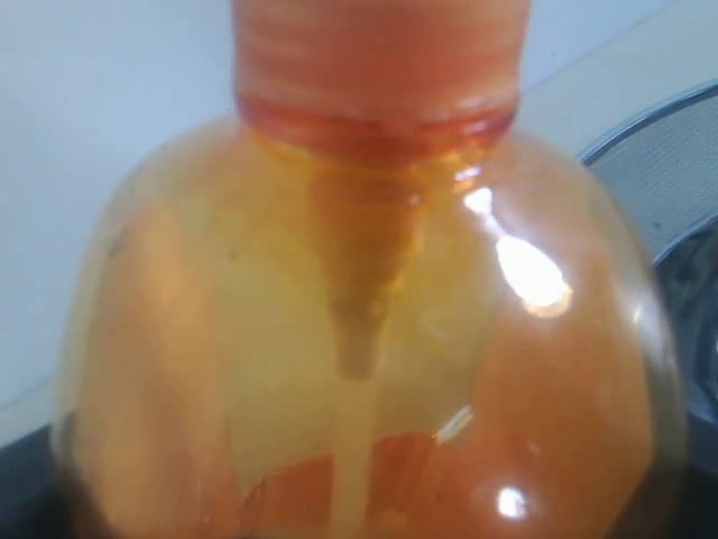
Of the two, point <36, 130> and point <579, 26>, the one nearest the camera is point <36, 130>.
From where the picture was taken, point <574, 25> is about 42 cm away.
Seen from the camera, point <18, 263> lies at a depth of 38 cm.
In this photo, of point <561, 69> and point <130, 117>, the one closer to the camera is point <130, 117>.
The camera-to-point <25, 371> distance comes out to 42 cm.
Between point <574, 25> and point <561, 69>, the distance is 3 cm.
